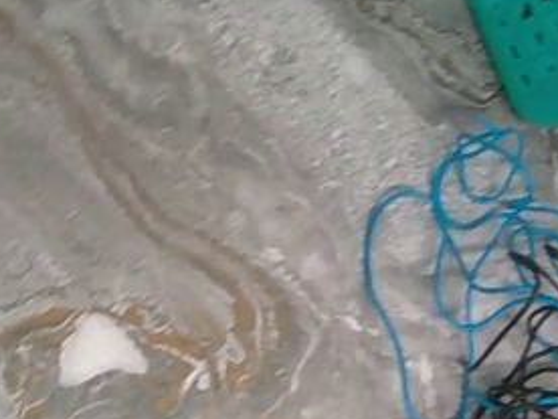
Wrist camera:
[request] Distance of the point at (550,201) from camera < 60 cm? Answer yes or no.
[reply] yes
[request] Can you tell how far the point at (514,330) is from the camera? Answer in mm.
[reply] ~282 mm
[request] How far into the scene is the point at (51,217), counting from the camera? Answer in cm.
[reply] ~21.8 cm
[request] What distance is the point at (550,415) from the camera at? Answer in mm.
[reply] ~265 mm
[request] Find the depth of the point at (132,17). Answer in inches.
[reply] ~9.5 in
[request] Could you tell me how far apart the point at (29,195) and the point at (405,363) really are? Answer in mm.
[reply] ~123 mm
